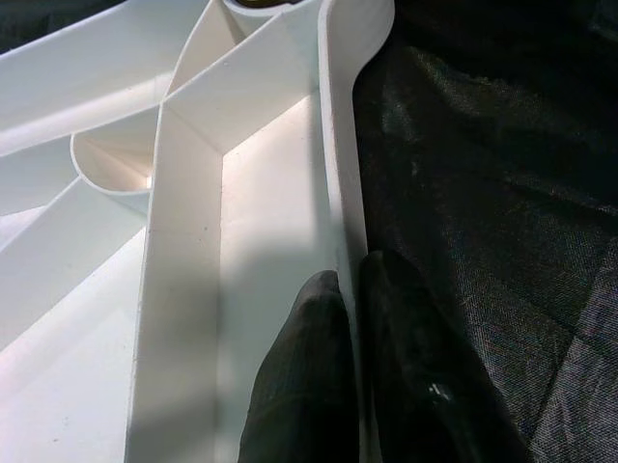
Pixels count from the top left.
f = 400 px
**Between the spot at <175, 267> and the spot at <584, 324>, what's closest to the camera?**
spot at <584, 324>

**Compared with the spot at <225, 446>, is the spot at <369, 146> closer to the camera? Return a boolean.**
False

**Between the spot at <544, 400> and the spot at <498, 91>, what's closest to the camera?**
spot at <544, 400>

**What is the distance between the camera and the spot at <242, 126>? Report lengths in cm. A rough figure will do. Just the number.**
15

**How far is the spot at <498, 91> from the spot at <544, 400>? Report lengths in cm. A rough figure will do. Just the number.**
9

